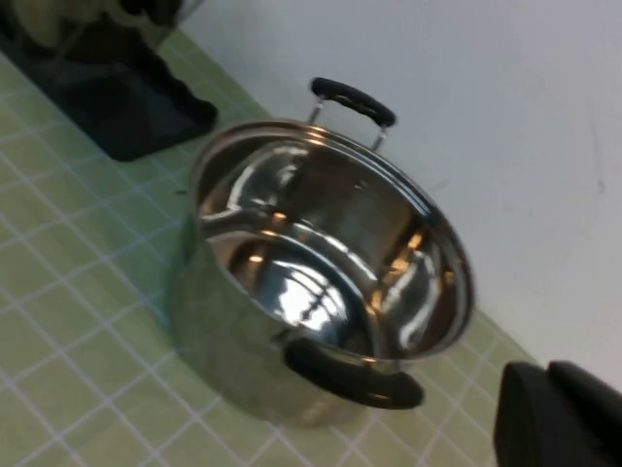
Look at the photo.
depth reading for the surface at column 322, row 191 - 0.527 m
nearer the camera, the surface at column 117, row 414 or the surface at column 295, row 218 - the surface at column 117, row 414
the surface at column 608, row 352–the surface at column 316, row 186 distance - 0.326 m
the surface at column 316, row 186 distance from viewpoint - 0.523 m
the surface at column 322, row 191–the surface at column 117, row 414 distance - 0.250 m
